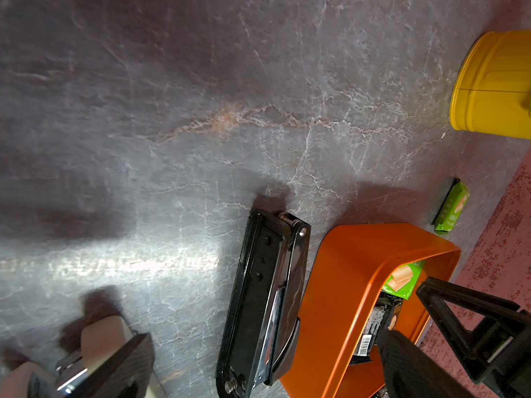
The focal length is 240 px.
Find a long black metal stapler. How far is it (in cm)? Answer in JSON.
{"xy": [260, 310], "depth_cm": 15.9}
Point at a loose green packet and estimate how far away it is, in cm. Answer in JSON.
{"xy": [450, 207], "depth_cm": 34.6}
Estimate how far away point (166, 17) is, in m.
0.097
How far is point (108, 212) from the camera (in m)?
0.110
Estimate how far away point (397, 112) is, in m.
0.209
